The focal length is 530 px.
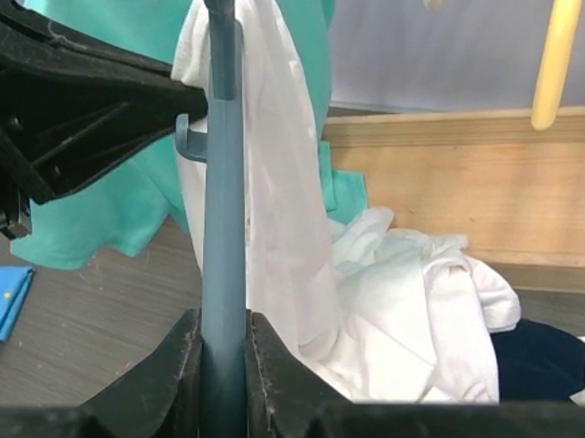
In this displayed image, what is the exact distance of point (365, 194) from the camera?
2.400 ft

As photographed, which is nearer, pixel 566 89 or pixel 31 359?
pixel 31 359

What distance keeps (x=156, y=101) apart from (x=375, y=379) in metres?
0.28

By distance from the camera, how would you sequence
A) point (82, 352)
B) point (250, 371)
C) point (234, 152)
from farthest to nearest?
point (82, 352)
point (234, 152)
point (250, 371)

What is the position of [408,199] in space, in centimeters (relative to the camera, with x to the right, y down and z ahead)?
(15.0, -2.4, 72.2)

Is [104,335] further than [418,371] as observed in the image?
Yes

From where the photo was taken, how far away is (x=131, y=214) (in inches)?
17.10

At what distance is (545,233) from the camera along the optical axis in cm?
65.2

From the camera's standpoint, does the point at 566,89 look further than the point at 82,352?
Yes

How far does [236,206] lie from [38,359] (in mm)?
672

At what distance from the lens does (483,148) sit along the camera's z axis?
74.9 cm

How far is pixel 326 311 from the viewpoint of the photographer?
363mm

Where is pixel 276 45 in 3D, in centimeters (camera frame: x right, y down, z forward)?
(-0.7, -6.5, 20.5)

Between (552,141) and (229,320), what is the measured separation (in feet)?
2.35

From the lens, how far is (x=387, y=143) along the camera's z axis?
0.78 meters

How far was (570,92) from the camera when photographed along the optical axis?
741 mm

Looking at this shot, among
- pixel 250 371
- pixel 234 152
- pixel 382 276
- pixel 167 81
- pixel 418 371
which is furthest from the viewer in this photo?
pixel 382 276

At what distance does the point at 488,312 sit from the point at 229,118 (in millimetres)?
386

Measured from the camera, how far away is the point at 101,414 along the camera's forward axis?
0.235 feet

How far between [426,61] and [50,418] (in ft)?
2.65

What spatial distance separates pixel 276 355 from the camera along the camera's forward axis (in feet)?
0.34

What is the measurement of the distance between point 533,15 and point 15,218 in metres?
0.67

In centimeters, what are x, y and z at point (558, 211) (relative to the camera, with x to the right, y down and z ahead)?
(31.5, -0.7, 66.8)
